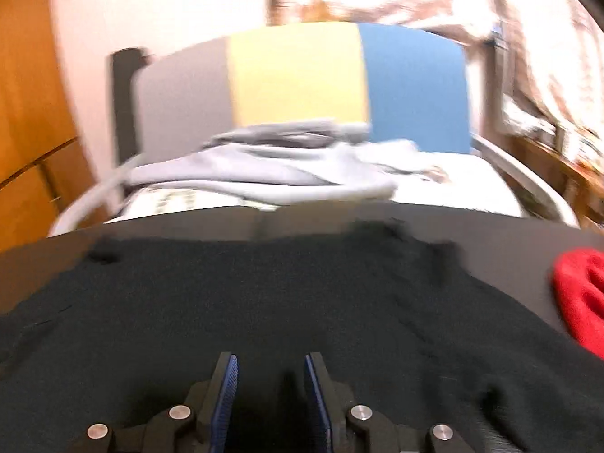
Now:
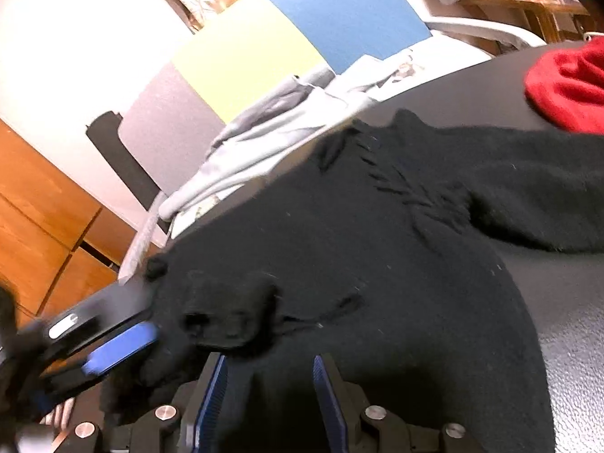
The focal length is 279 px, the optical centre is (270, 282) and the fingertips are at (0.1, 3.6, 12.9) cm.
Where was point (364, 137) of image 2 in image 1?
[400, 245]
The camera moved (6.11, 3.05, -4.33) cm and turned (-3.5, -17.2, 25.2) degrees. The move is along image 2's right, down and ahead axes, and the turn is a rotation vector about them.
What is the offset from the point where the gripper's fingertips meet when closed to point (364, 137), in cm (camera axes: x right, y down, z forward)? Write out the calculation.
Same point in image 1: (400, 245)
Lens distortion: noticeable, but triangulation still works here
With the camera's turn undone = (400, 245) rotated by (3.5, 17.2, -25.2) degrees = (481, 134)
Shift in x = 481 − 364 = 117 px
Pixels from centre = 481 − 270 = 211 px
Depth = (focal length × move right − pixels from centre × move ahead) ÷ shift = (279 × 6.11 − 211 × (-4.33)) ÷ 117 = (1704.69 − (-913.63)) ÷ 117 = 2618.32 ÷ 117 = 22.4 cm
Right of the camera ≈ 8.7 cm
Down from the camera ≈ -13.6 cm
Offset = (right, down, depth) − fingertips = (8.7, -13.6, 22.4) − (0.1, 3.6, 12.9) = (8.6, -17.2, 9.5) cm
Between the fingers? no
